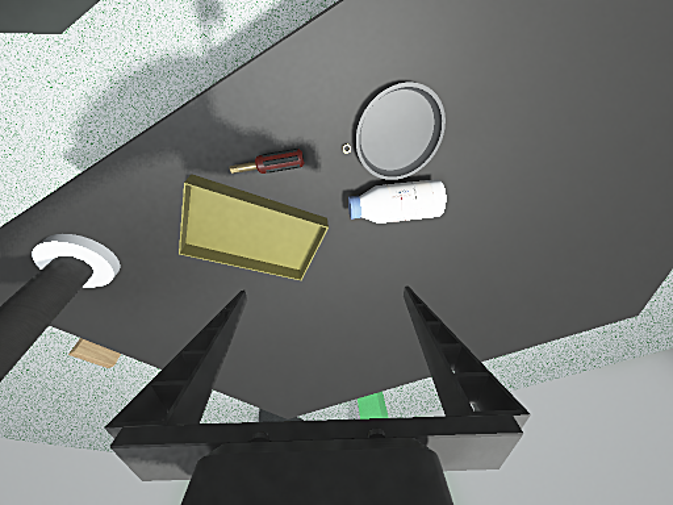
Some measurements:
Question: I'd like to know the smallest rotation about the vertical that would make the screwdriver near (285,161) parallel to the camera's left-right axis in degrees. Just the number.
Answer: 7

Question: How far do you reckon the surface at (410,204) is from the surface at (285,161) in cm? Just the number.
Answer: 16.1

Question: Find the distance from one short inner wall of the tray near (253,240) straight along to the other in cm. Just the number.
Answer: 17.9

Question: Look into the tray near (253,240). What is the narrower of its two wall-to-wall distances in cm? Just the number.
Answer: 11.2

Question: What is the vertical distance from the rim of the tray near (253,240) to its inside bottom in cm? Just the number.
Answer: 2.3

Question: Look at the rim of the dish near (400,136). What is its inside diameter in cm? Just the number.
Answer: 9.7

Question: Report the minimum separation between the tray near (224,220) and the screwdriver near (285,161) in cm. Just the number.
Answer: 2.4

